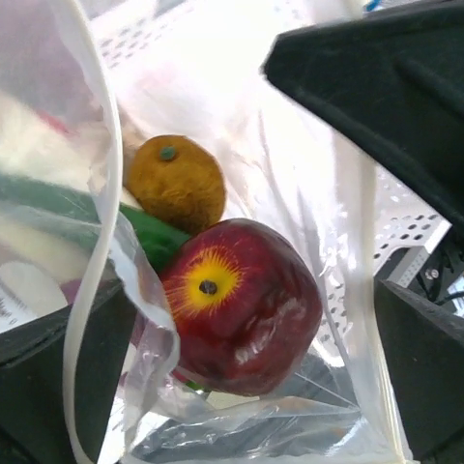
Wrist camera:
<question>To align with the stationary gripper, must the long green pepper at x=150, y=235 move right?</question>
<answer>yes</answer>
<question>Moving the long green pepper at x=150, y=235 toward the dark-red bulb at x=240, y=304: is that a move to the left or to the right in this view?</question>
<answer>right</answer>
